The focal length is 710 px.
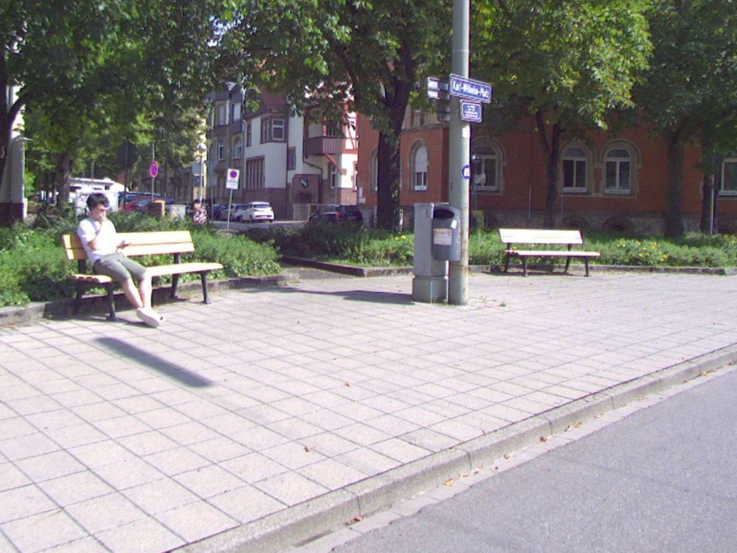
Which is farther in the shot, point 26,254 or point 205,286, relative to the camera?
point 205,286

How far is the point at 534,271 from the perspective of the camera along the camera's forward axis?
572 inches

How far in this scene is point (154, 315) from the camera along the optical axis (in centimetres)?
685

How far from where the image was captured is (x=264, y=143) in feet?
194

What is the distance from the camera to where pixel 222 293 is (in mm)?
9136

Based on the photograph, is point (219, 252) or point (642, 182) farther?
point (642, 182)

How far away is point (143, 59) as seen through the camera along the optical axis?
41.9 ft

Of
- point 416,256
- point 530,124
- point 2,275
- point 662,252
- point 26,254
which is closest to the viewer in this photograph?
point 2,275

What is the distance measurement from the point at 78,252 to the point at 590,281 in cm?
937

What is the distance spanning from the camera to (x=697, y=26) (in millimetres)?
18742

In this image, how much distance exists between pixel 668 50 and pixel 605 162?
15562mm

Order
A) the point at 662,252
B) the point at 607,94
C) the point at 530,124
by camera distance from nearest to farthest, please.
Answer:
the point at 607,94, the point at 662,252, the point at 530,124

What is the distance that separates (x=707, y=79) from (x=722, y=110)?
853mm

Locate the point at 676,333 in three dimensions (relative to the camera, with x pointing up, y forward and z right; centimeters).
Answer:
(-60, 905, 353)

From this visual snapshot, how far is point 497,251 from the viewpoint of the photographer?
14.6 m

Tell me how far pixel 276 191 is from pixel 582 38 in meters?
45.3

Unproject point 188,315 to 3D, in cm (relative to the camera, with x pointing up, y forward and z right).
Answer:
(-41, 748, -194)

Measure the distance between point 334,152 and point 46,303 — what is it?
159ft

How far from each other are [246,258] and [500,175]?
27.2 m

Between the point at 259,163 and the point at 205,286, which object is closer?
the point at 205,286

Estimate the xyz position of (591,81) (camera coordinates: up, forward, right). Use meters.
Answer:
(3.96, 15.45, 4.61)

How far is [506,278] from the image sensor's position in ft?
42.9

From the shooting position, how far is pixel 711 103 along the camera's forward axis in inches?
775
